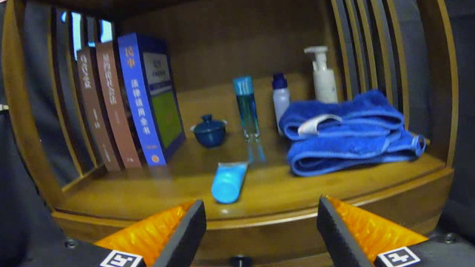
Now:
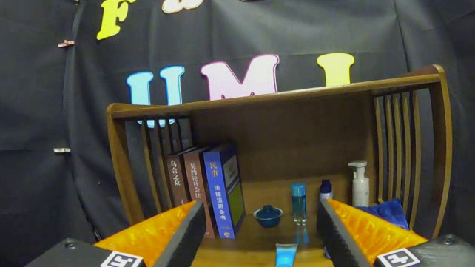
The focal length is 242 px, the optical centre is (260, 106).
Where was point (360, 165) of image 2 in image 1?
[320, 50]
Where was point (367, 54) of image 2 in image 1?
out of view
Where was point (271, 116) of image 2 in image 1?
[206, 7]
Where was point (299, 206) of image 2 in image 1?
[248, 114]
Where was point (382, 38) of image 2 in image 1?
out of view
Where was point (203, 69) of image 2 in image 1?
out of view
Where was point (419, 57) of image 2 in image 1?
out of view
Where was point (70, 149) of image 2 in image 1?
[11, 107]
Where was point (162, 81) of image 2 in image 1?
hidden
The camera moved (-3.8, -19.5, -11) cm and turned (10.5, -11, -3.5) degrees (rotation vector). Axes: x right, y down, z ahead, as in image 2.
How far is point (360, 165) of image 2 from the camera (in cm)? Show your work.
Same point in image 1: (320, 50)
Lens distortion: too large to triangulate
Estimated depth ~ 54.1 cm
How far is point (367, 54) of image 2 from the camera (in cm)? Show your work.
Same point in image 1: out of view, so can't triangulate
Estimated depth ~ 96.8 cm
